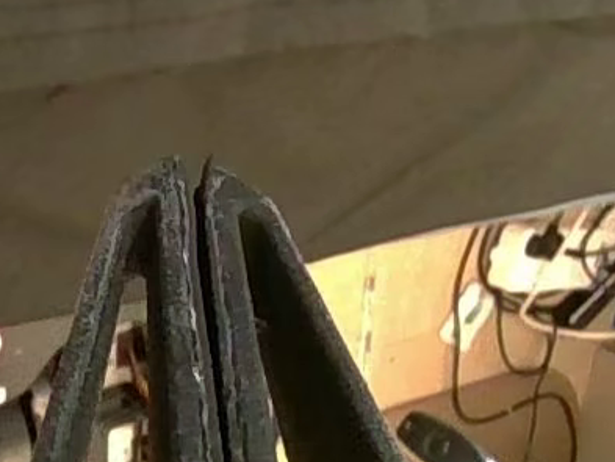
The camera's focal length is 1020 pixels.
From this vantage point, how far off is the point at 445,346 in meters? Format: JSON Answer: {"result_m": 1.252}
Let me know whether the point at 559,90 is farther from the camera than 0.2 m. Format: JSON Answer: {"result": true}
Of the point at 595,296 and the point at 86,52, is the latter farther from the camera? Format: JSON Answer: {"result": false}
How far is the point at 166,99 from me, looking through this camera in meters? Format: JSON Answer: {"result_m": 0.254}
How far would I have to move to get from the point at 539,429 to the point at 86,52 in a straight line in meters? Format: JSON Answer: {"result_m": 1.294}
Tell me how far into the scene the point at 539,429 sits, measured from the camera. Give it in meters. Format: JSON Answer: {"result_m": 1.430}
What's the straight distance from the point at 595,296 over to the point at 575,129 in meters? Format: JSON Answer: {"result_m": 1.075}
